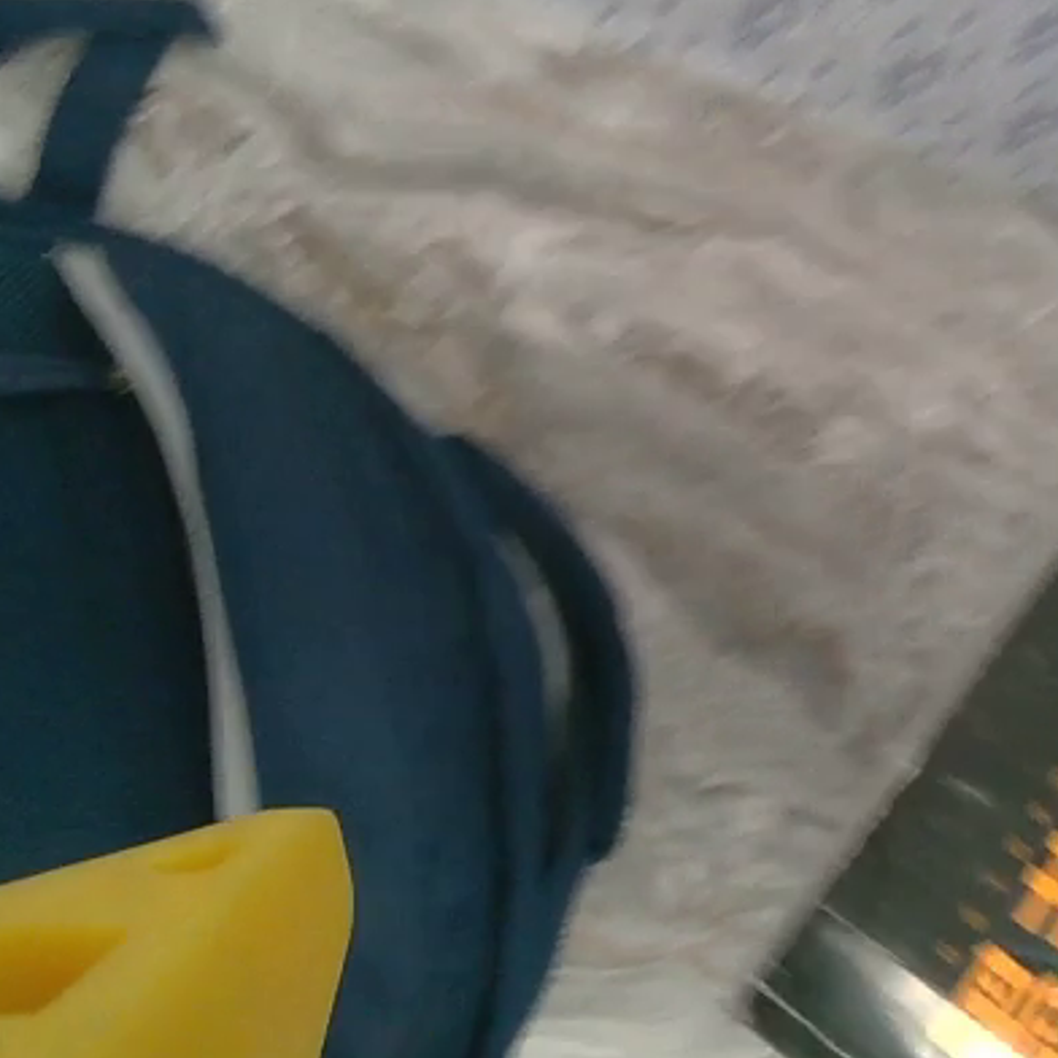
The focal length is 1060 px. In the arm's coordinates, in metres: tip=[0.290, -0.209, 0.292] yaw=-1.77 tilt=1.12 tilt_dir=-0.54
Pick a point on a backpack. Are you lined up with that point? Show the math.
Backpack: at (163, 578)
Going straight down, the gripper lands at: (140, 1036)
Error right in the image ≈ -0.034 m (as if seen from straight overhead; perspective puts the point's pixel right of the landing spot)
Error up in the image ≈ 0.092 m
Image right, in the arm's axes = (cos(yaw), sin(yaw)) = (cos(-1.77), sin(-1.77)) = (-0.198, -0.980)
Image up, in the arm's axes = (-sin(yaw), cos(yaw)) = (0.980, -0.198)
Move = error right × image right + error up × image up = -0.034 × (-0.198, -0.980) + 0.092 × (0.980, -0.198) = (0.097, 0.015) m
Target = tip + move = (0.290, -0.209) + (0.097, 0.015) = (0.387, -0.194) m
Distance to move = √(0.097² + 0.015²) = 0.098 m
Lined up (within 0.02 m)? 0.098 ≥ 0.02, so no
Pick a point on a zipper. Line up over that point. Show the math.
Zipper: at (90, 282)
Going straight down, the gripper lands at: (140, 1036)
Error right in the image ≈ -0.072 m
Error up in the image ≈ 0.168 m
Image right, in the arm's axes = (cos(yaw), sin(yaw)) = (cos(-1.77), sin(-1.77)) = (-0.198, -0.980)
Image up, in the arm's axes = (-sin(yaw), cos(yaw)) = (0.980, -0.198)
Move = error right × image right + error up × image up = -0.072 × (-0.198, -0.980) + 0.168 × (0.980, -0.198) = (0.179, 0.037) m
Target = tip + move = (0.290, -0.209) + (0.179, 0.037) = (0.469, -0.172) m
Distance to move = √(0.179² + 0.037²) = 0.183 m
Already lined up (within 0.02 m)? 0.183 ≥ 0.02, so no
